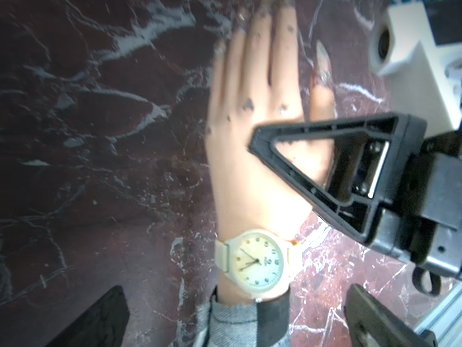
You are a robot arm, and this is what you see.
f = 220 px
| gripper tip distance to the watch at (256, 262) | 4.3 cm |
